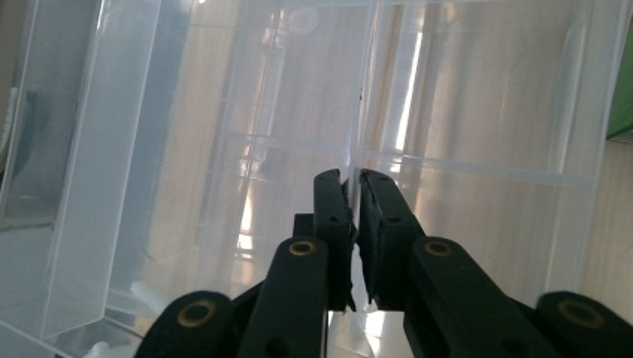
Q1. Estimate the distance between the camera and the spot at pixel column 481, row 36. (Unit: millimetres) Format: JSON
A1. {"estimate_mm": 261}

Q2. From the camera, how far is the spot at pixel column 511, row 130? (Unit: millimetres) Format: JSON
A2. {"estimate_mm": 249}

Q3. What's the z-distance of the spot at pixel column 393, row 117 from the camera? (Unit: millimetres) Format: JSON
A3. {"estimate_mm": 283}

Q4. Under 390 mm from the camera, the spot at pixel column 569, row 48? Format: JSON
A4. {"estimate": true}

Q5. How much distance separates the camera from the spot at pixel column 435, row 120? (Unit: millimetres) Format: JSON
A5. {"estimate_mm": 270}

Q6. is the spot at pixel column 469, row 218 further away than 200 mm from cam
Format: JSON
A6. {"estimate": true}

